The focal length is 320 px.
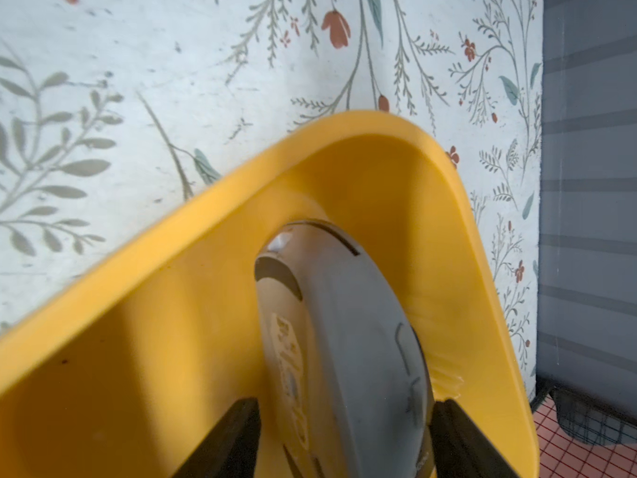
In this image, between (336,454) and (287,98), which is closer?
(336,454)

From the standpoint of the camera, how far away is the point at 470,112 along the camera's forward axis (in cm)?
21.1

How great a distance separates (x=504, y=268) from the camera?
26.0cm

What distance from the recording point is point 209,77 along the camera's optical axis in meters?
0.118

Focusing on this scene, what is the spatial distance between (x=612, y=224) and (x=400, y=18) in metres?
0.272

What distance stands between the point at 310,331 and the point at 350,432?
25 millimetres

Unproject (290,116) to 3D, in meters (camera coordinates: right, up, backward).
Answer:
(-0.012, 0.049, -0.137)

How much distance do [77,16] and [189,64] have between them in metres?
0.030

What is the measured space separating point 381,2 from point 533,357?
34.1cm

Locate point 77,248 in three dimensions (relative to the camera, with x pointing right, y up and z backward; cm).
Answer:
(-7.3, -0.3, -10.4)

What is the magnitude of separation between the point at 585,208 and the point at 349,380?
0.332 meters

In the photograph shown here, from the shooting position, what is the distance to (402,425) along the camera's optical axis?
8.6cm

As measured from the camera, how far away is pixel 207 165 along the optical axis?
4.77 inches

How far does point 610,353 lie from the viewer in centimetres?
29.0

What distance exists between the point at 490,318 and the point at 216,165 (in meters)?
0.118

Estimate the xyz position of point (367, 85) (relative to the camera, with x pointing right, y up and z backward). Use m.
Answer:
(0.026, 0.073, -0.158)

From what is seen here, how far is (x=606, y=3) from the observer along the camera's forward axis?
9.67 inches

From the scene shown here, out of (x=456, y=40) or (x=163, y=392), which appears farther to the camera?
(x=456, y=40)

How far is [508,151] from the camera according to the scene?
0.801ft

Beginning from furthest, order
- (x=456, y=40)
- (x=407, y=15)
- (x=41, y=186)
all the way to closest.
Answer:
(x=456, y=40) > (x=407, y=15) > (x=41, y=186)

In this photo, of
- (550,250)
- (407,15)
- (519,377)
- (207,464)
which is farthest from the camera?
(550,250)

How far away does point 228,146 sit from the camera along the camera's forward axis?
0.124 meters

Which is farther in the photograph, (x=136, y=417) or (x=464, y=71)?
(x=464, y=71)
